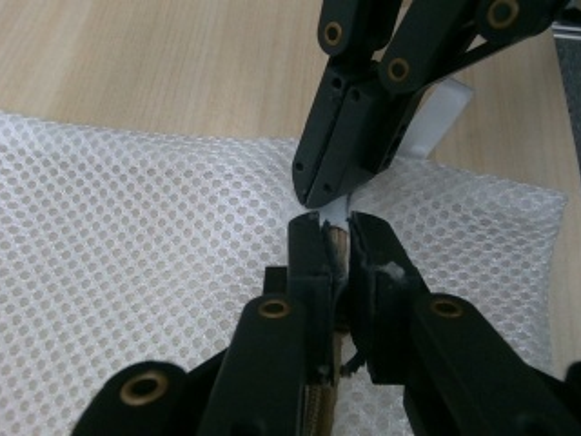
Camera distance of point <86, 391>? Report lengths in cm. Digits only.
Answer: 11.0
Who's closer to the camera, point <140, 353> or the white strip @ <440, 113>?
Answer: point <140, 353>
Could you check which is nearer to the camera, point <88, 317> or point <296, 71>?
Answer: point <88, 317>
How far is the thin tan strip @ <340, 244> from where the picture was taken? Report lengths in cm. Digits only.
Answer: 10.0
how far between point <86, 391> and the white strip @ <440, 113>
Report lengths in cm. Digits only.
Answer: 14.5
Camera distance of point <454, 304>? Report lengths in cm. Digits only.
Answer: 6.5
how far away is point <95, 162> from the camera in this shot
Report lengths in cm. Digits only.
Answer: 13.9
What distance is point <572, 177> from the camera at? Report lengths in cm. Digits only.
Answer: 14.0
